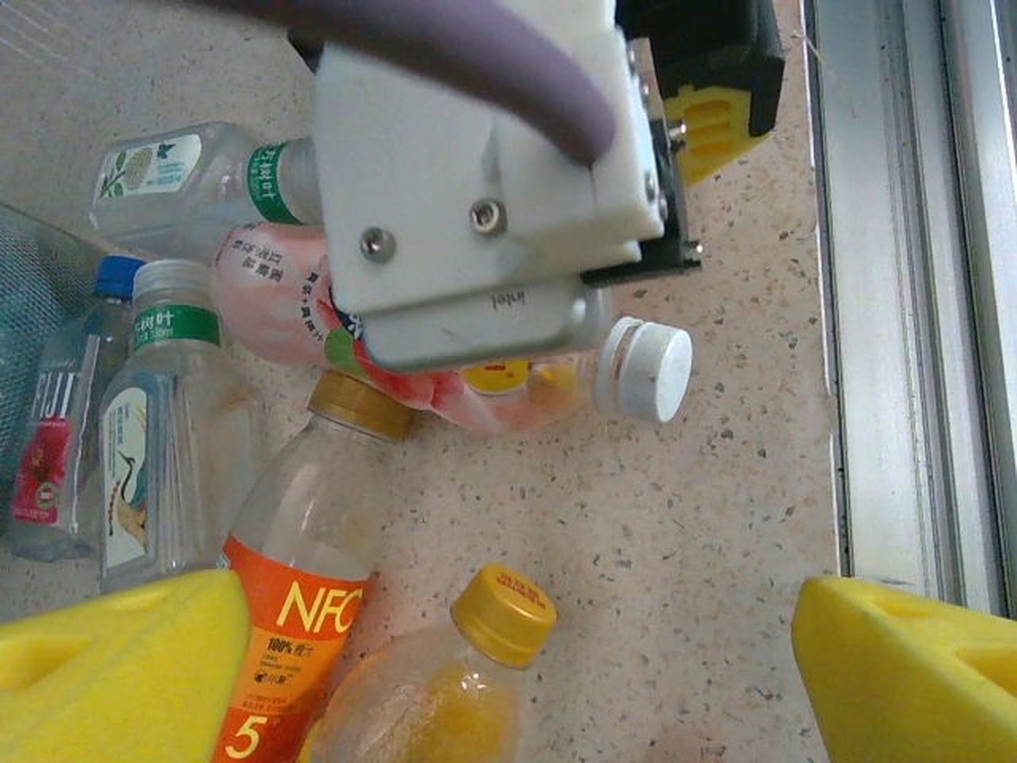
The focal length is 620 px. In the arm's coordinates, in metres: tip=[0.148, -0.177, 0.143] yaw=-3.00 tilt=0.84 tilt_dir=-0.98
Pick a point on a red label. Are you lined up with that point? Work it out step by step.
Red label: pixel (302, 612)
Spot straight below the gripper: (694, 574)
Error right in the image ≈ -0.130 m
Error up in the image ≈ -0.014 m
Image right, in the arm's axes = (cos(yaw), sin(yaw)) = (cos(-3.00), sin(-3.00)) = (-0.990, -0.141)
Image up, in the arm's axes = (-sin(yaw), cos(yaw)) = (0.141, -0.990)
Move = error right × image right + error up × image up = -0.130 × (-0.990, -0.141) + (-0.014) × (0.141, -0.990) = (0.127, 0.032) m
Target = tip + move = (0.148, -0.177) + (0.127, 0.032) = (0.275, -0.145) m
Distance to move = √(0.127² + 0.032²) = 0.131 m
Lined up (within 0.02 m)? 0.131 ≥ 0.02, so no
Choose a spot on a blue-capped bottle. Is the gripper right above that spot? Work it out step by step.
Blue-capped bottle: pixel (58, 485)
Spot straight below the gripper: (694, 574)
Error right in the image ≈ -0.288 m
Error up in the image ≈ 0.037 m
Image right, in the arm's axes = (cos(yaw), sin(yaw)) = (cos(-3.00), sin(-3.00)) = (-0.990, -0.141)
Image up, in the arm's axes = (-sin(yaw), cos(yaw)) = (0.141, -0.990)
Move = error right × image right + error up × image up = -0.288 × (-0.990, -0.141) + 0.037 × (0.141, -0.990) = (0.290, 0.004) m
Target = tip + move = (0.148, -0.177) + (0.290, 0.004) = (0.438, -0.173) m
Distance to move = √(0.290² + 0.004²) = 0.290 m
Lined up (within 0.02 m)? 0.290 ≥ 0.02, so no
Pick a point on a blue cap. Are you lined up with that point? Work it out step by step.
Blue cap: pixel (115, 282)
Spot straight below the gripper: (694, 574)
Error right in the image ≈ -0.290 m
Error up in the image ≈ 0.148 m
Image right, in the arm's axes = (cos(yaw), sin(yaw)) = (cos(-3.00), sin(-3.00)) = (-0.990, -0.141)
Image up, in the arm's axes = (-sin(yaw), cos(yaw)) = (0.141, -0.990)
Move = error right × image right + error up × image up = -0.290 × (-0.990, -0.141) + 0.148 × (0.141, -0.990) = (0.308, -0.106) m
Target = tip + move = (0.148, -0.177) + (0.308, -0.106) = (0.456, -0.283) m
Distance to move = √(0.308² + (-0.106)²) = 0.326 m
Lined up (within 0.02 m)? 0.326 ≥ 0.02, so no
